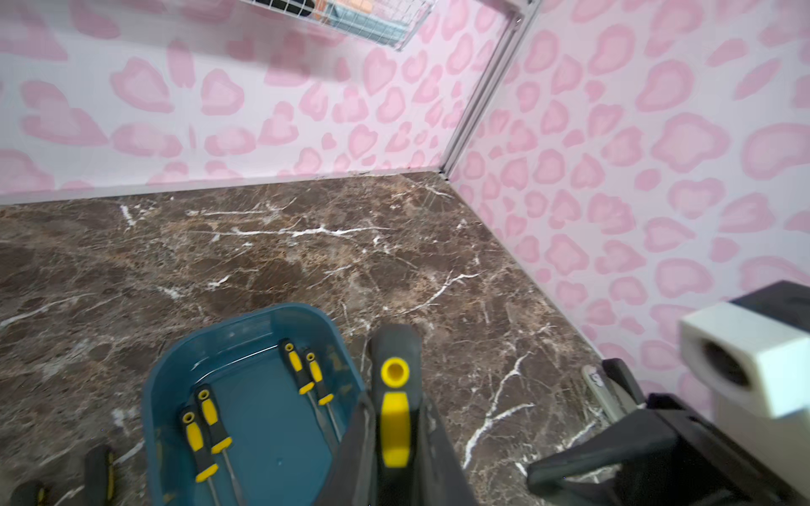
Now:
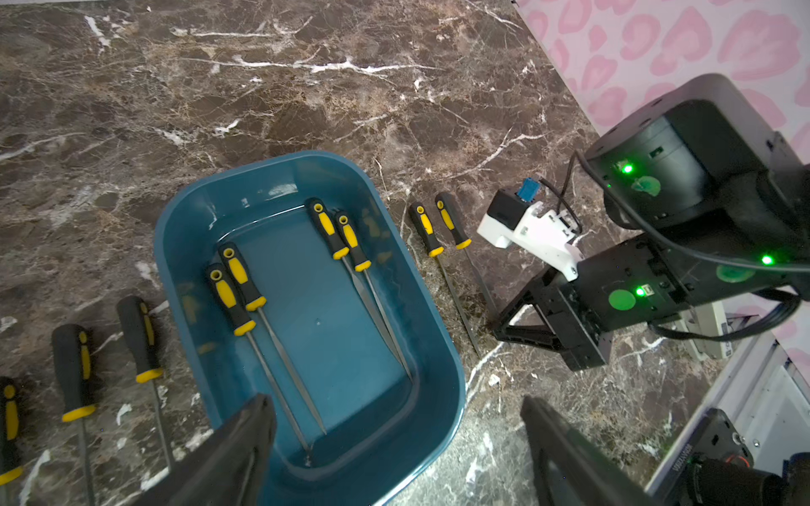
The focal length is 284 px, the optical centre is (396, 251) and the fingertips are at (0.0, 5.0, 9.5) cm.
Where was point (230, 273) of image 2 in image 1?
[201, 414]
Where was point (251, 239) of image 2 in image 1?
[225, 379]
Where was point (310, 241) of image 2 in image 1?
[279, 378]
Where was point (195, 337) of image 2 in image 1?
[162, 486]
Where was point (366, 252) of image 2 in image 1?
[330, 385]
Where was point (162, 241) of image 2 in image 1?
[151, 388]
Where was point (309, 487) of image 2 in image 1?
out of view
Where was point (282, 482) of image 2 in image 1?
out of view
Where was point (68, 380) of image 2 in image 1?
out of view
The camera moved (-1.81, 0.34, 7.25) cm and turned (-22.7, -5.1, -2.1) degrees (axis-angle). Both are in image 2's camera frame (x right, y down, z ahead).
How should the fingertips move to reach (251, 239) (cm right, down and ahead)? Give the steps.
Match in image 1: (225, 379)
Lens distortion: small, but non-square pixels can throw off triangulation
Depth: about 26.8 cm
Right of the camera = (x - centre x) * depth / focal length = (251 - 396) * 26.8 / 284 = -13.7 cm
Down from the camera = (y - centre y) * depth / focal length = (239 - 251) * 26.8 / 284 = -1.1 cm
From the fingertips = (right, down, depth) - fingertips = (-13.7, -1.1, 26.8) - (0.0, 5.0, 9.5) = (-13.7, -6.1, 17.3) cm
Between the fingers? no
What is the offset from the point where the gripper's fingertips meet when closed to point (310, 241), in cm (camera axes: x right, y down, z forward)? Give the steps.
Match in image 1: (279, 378)
Lens distortion: small, but non-square pixels can throw off triangulation
Depth: about 28.4 cm
Right of the camera = (x - centre x) * depth / focal length = (310 - 396) * 28.4 / 284 = -8.6 cm
Down from the camera = (y - centre y) * depth / focal length = (241 - 251) * 28.4 / 284 = -1.0 cm
From the fingertips = (right, down, depth) - fingertips = (-8.6, -1.0, 28.4) - (0.0, 5.0, 9.5) = (-8.6, -6.0, 18.9) cm
Between the fingers? no
